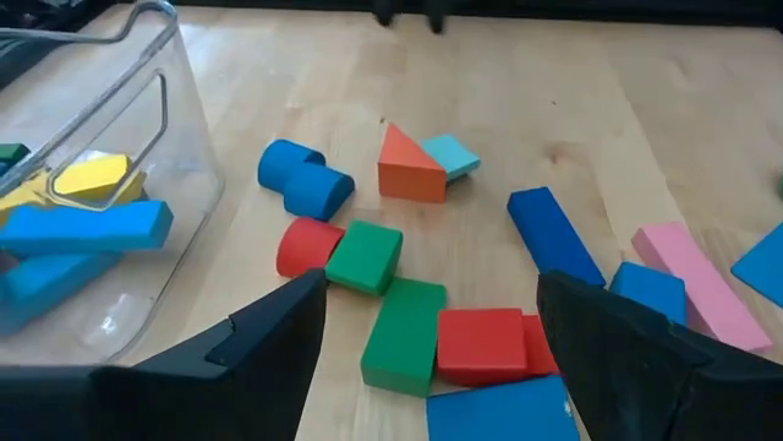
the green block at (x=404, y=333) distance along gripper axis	2.2 inches
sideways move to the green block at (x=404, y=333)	0.2 inches left
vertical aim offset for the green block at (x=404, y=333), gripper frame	2.1 inches down
